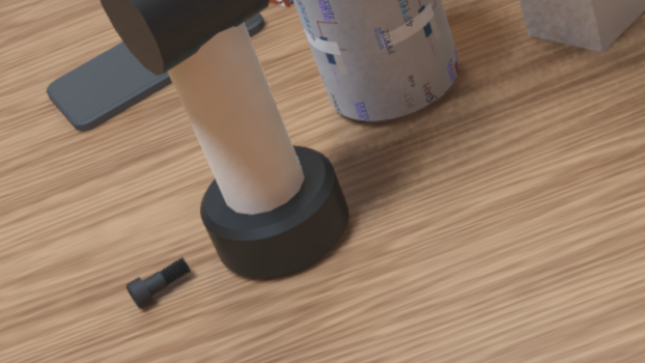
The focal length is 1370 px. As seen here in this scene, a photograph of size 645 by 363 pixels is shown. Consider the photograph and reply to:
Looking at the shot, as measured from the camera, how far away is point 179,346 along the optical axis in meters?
0.703

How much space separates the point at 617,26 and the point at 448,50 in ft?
0.320

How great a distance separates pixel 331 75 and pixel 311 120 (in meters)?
0.045

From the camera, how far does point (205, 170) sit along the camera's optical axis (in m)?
0.815

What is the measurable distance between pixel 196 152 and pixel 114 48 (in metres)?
0.150

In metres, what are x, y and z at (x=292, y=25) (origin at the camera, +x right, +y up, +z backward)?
(-0.020, 0.104, -0.912)

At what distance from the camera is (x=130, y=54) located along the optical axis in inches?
36.63

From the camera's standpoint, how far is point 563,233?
684mm

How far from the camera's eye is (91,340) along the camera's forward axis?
0.727 metres

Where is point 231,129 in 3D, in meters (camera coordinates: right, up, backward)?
(-0.045, 0.026, -0.677)

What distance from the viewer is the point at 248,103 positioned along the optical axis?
0.672 metres

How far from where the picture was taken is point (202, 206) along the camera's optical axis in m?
0.732

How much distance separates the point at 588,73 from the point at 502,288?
0.557 feet

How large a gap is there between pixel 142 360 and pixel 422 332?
0.148 m

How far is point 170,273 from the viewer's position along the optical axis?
28.94 inches

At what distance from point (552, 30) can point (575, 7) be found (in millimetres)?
29

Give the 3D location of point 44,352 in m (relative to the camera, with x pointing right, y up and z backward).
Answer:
(-0.149, -0.091, -0.731)

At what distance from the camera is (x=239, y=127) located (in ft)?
2.220
